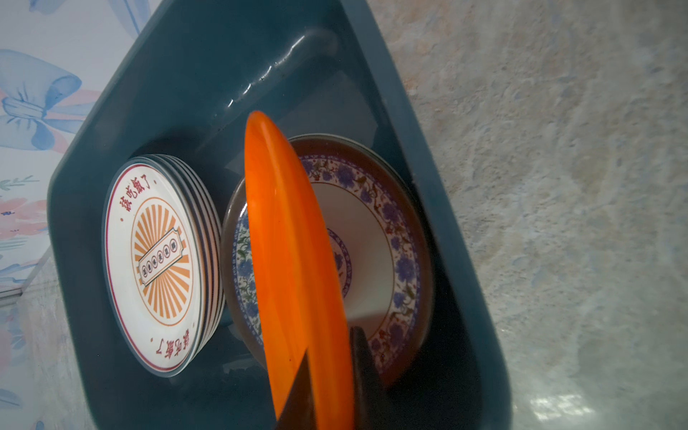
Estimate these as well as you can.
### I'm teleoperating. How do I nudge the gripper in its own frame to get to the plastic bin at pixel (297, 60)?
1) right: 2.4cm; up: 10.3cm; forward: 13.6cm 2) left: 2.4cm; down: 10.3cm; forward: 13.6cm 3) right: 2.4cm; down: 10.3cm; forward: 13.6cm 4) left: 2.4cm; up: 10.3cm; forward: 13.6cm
4

